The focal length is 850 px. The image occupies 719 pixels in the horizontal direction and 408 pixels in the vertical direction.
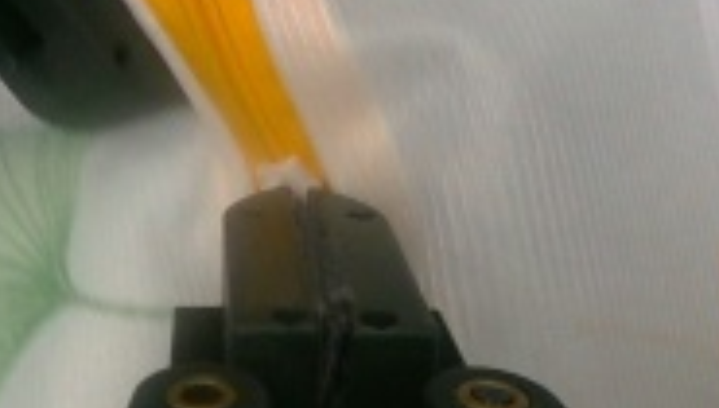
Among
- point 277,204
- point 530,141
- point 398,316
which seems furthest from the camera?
point 530,141

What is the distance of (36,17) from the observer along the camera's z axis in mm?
108

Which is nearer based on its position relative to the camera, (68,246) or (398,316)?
(398,316)

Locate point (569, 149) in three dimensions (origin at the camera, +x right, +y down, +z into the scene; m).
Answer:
(0.028, -0.007, 0.123)

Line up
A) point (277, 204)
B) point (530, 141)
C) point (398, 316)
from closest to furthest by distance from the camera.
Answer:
point (398, 316) < point (277, 204) < point (530, 141)

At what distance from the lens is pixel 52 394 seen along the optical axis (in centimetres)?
10.1

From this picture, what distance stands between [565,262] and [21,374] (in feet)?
0.23

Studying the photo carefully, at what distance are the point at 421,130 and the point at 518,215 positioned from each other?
17 mm

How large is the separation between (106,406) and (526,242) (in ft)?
0.19

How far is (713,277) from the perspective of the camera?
0.387ft

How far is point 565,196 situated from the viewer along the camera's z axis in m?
0.12

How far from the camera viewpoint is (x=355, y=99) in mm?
115

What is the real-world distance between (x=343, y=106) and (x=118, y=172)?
0.106 ft

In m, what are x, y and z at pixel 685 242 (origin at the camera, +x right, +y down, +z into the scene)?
(0.042, 0.005, 0.119)

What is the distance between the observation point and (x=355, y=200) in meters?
0.11

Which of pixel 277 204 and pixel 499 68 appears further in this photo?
pixel 499 68

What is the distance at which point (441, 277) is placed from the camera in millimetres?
108

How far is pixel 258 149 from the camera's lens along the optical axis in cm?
10.8

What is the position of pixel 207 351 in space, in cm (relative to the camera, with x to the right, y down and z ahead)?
(-1.5, 1.5, 8.2)

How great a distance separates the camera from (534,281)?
4.34 inches

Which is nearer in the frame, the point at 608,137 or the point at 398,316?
the point at 398,316
